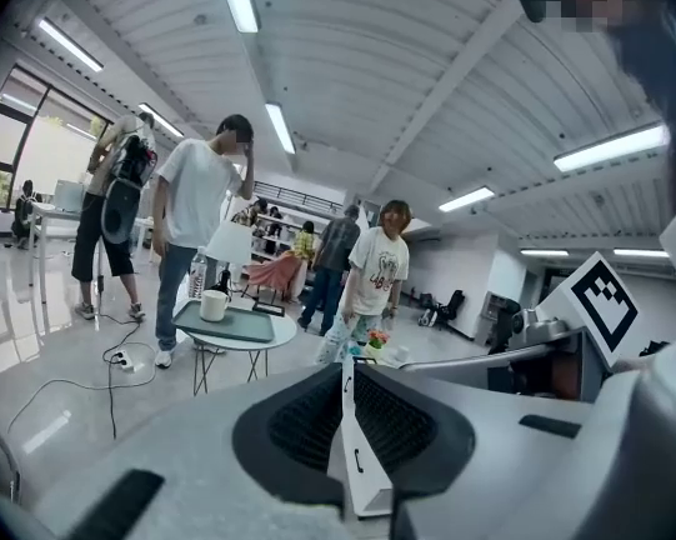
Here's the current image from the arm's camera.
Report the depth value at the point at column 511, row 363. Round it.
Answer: 0.08 metres
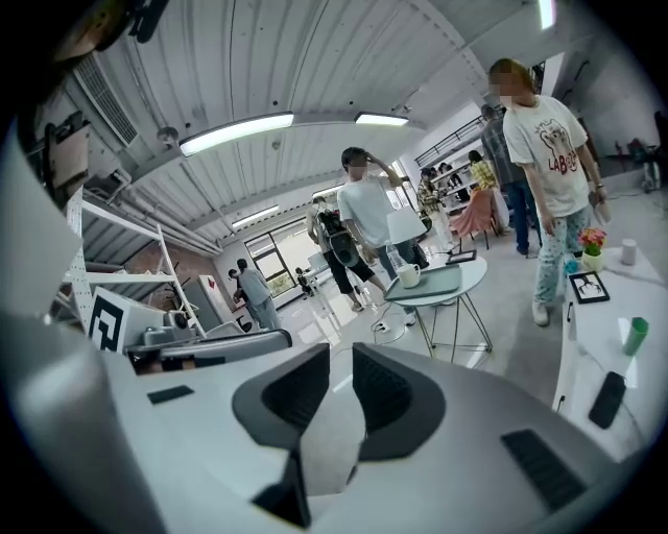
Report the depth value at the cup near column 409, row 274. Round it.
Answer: 0.67 metres
